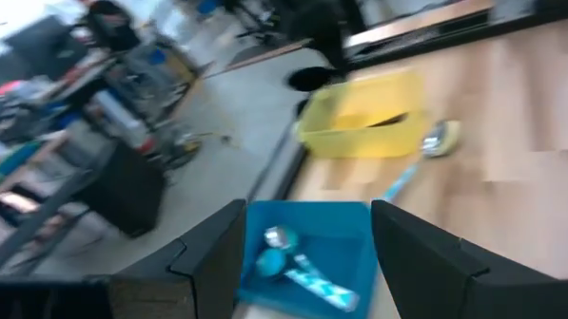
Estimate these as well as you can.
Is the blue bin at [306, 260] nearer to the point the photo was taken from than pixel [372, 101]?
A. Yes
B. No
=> A. Yes
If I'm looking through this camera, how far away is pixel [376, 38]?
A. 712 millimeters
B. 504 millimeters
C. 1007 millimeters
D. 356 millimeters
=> A. 712 millimeters
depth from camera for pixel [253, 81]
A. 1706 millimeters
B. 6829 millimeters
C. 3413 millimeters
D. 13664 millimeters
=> C. 3413 millimeters
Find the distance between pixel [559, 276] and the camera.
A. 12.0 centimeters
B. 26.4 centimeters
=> B. 26.4 centimeters
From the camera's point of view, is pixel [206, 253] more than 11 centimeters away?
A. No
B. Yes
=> A. No
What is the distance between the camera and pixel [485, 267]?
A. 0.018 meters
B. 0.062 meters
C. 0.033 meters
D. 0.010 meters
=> B. 0.062 meters
